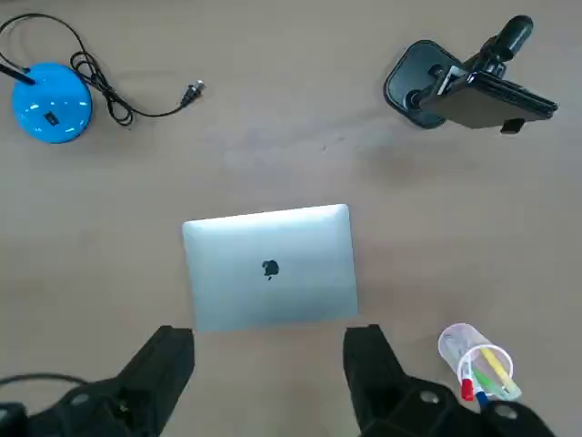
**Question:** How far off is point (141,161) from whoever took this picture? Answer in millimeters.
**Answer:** around 640 millimetres

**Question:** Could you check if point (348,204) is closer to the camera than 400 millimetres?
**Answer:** no

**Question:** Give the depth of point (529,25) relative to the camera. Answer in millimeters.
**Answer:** around 302 millimetres

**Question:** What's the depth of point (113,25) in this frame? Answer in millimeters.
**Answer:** around 615 millimetres

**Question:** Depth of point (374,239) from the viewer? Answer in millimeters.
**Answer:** around 647 millimetres

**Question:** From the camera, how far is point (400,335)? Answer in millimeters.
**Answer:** around 665 millimetres

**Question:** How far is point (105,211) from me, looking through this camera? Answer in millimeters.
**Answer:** around 651 millimetres

